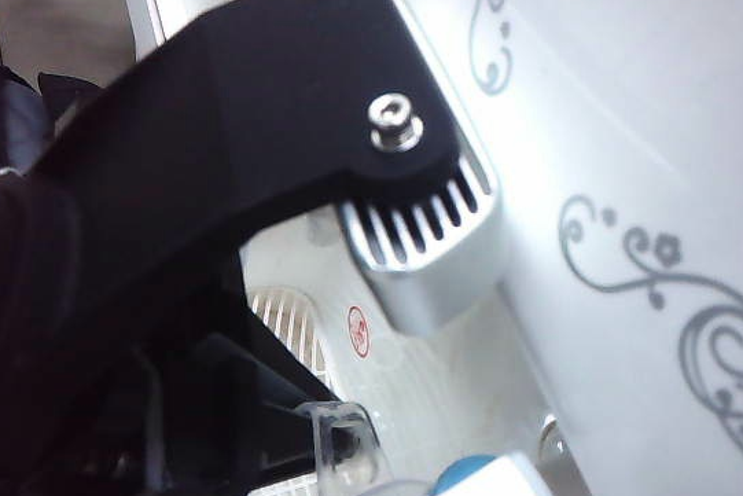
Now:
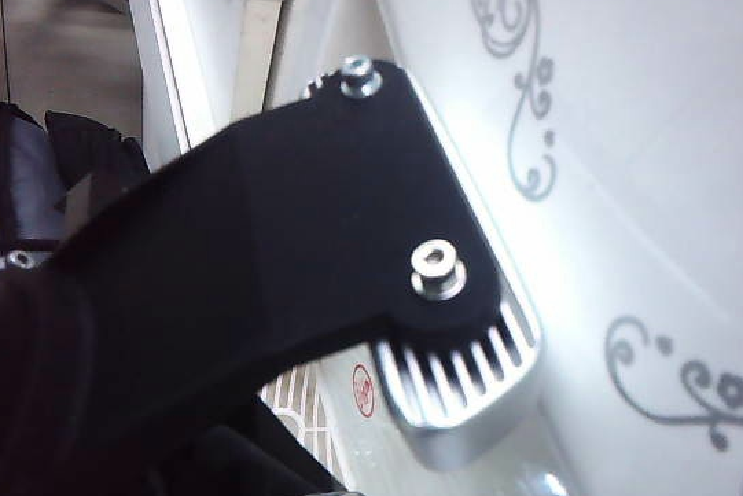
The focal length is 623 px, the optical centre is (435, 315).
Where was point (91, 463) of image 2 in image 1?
[76, 346]
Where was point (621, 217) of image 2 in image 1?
[569, 98]
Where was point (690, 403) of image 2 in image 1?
[631, 268]
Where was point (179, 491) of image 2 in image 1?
[166, 386]
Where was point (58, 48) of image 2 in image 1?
[49, 14]
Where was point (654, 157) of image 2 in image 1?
[596, 32]
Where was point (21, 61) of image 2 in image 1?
[13, 28]
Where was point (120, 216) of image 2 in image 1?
[95, 123]
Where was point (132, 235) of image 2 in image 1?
[107, 139]
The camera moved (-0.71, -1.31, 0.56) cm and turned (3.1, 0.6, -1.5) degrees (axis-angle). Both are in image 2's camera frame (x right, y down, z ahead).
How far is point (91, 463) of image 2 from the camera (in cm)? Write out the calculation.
Same point in image 1: (76, 346)
Lens distortion: small
With the camera's turn undone = (76, 346) rotated by (-3.1, -0.6, 1.5) degrees = (65, 371)
Parallax in y = 371 - 463 = -92 px
Pixels from centre = 371 - 315 = 56 px
Depth = (focal length * move down - pixels from centre * move ahead) / parallax = (623 * (-1.31) - 56 * 0.56) / (-92) = (-816.13 - 31.36) / (-92) = -847.49 / (-92) = 9.2 cm
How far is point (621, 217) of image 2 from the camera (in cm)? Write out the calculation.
Same point in image 1: (569, 98)
Lens distortion: small
With the camera's turn undone = (569, 98) rotated by (-3.1, -0.6, 1.5) degrees = (565, 139)
Parallax in y = 139 - 217 = -78 px
Pixels from centre = 139 - 315 = -176 px
Depth = (focal length * move down - pixels from centre * move ahead) / parallax = (623 * (-1.31) - (-176) * 0.56) / (-78) = (-816.13 - (-98.56)) / (-78) = -717.57 / (-78) = 9.2 cm
